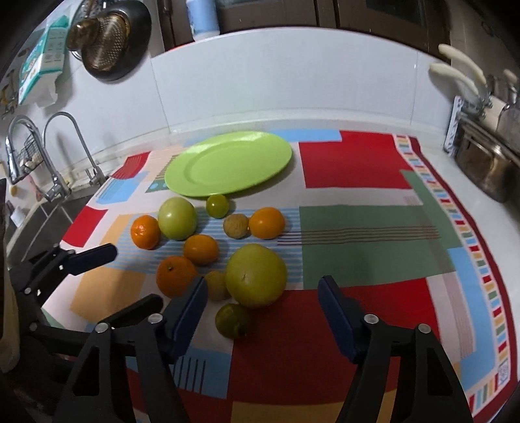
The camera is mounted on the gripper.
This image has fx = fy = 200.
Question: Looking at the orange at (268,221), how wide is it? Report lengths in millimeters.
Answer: 36 mm

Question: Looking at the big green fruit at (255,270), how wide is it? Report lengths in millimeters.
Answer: 46 mm

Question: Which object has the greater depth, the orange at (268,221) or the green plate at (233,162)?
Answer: the green plate

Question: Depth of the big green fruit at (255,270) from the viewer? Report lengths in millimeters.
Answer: 137 mm

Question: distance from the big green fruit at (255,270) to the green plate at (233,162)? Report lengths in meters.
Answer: 0.244 m

